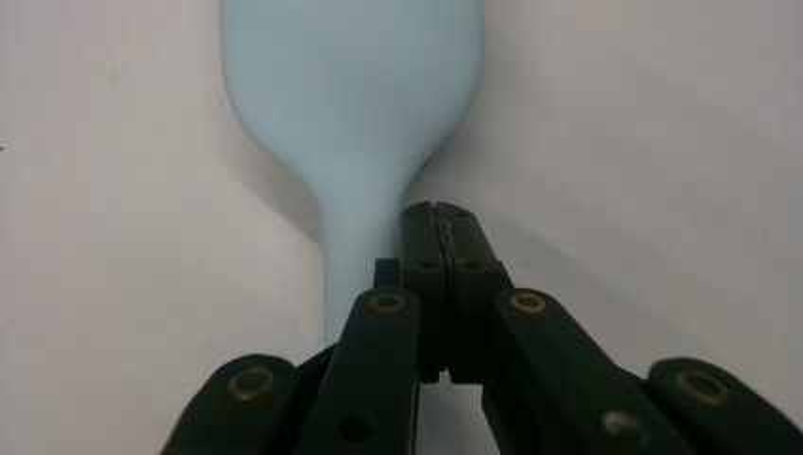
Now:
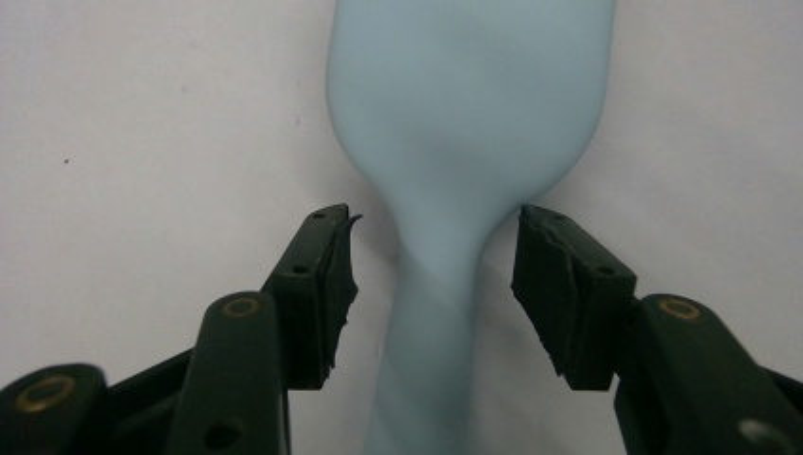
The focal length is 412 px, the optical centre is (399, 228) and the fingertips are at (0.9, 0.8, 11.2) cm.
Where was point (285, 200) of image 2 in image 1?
[215, 180]
